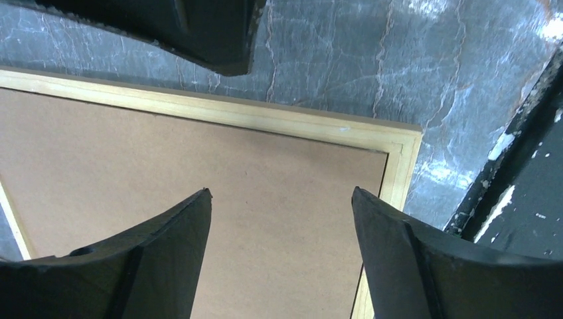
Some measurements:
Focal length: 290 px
- If only the left half of the picture were blacked out, would the smooth fibreboard backing board at (102, 164) be mostly blacked out too?
- Yes.
- Someone sees this photo reflected in a mirror. Which half, left or right, should they look at to find the part of the smooth fibreboard backing board at (102, 164)?
- Right.
